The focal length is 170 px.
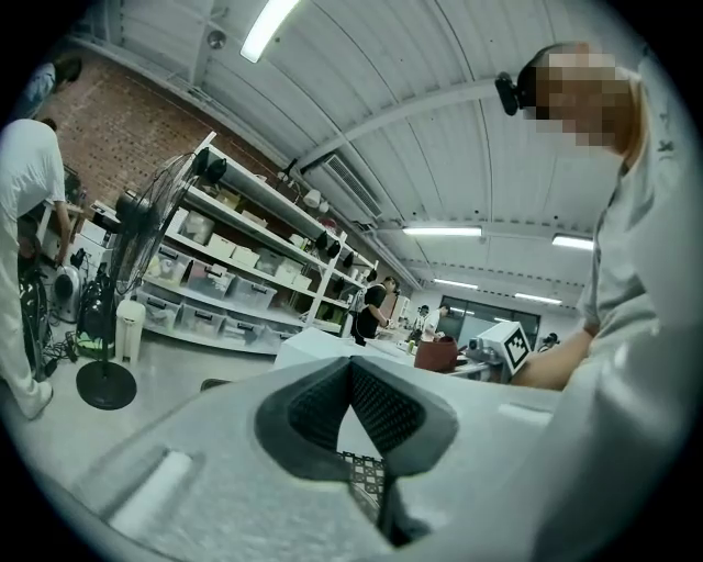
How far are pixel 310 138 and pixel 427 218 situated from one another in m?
2.238

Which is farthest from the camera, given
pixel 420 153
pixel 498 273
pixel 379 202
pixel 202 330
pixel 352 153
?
pixel 498 273

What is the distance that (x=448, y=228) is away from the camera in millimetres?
2121

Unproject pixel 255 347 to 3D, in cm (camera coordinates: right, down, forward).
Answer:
(-106.5, 79.6, 163.0)

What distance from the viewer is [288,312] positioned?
2260mm

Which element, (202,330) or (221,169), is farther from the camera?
(202,330)

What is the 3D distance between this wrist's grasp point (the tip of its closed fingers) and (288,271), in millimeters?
1878

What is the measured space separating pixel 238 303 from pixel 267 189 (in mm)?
1224

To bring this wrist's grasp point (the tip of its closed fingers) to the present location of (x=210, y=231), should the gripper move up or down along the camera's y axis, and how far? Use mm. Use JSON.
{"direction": "up", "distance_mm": 473}

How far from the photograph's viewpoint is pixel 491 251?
2.713m

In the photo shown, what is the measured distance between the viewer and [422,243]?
11.598 ft

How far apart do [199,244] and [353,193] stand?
201.5 centimetres

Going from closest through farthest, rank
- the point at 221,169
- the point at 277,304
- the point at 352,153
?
the point at 221,169 < the point at 352,153 < the point at 277,304

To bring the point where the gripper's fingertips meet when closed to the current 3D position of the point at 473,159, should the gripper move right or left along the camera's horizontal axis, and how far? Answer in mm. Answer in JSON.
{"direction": "right", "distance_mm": 1338}

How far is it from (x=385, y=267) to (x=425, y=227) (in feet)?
6.853

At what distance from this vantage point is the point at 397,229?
122.52 inches

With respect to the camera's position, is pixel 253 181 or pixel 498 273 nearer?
pixel 253 181

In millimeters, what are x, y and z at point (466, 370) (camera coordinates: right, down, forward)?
(172, 140, 198)

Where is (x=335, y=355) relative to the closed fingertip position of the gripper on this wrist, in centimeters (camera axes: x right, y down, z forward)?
(-4.7, 15.6, 30.5)

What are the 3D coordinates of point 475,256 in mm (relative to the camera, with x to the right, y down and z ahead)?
(2721, -445, 3114)

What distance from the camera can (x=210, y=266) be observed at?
1.229 metres

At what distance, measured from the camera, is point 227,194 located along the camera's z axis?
4.454 ft

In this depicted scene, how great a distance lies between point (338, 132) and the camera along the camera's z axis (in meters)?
1.430

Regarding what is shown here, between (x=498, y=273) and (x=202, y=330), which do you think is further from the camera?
(x=498, y=273)

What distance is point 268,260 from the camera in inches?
65.71

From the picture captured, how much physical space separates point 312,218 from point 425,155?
154.4cm

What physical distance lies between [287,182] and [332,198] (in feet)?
3.035
